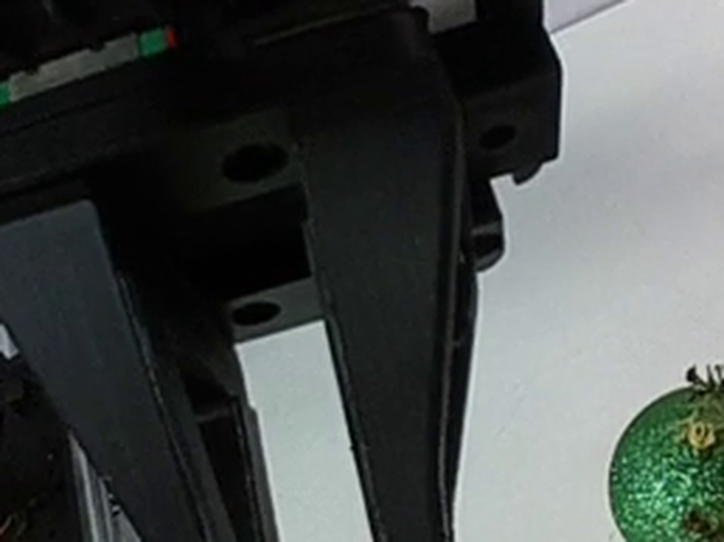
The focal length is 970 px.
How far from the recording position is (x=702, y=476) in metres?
0.329

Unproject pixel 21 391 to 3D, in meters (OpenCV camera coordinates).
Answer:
(-0.204, 0.075, 0.553)

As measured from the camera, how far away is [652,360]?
1.677 ft

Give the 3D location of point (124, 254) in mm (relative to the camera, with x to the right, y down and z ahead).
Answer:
(-31, -2, 122)

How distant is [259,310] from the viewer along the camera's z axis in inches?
6.50

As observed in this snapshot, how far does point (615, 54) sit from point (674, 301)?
0.208 m

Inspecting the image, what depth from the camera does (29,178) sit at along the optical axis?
119mm

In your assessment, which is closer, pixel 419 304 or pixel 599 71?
pixel 419 304

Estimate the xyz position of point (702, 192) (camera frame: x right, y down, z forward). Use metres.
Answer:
(0.207, -0.045, 0.561)

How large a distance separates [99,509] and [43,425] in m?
0.062

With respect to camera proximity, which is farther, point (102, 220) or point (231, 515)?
point (231, 515)

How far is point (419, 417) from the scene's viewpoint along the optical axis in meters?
0.112

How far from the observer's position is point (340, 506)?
0.522 meters

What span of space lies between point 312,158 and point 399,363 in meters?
0.027

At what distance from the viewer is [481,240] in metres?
0.168

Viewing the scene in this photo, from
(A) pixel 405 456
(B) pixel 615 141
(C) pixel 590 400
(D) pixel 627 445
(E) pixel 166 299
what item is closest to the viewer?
(A) pixel 405 456

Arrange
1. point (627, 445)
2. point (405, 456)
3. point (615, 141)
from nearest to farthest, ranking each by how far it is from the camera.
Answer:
point (405, 456)
point (627, 445)
point (615, 141)

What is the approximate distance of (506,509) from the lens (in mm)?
490

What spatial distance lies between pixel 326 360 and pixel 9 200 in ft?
1.540

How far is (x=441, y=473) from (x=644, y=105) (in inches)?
21.60

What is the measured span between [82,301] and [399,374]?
4.0cm

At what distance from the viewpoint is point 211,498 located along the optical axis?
12.3 centimetres

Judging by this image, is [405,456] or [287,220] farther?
[287,220]
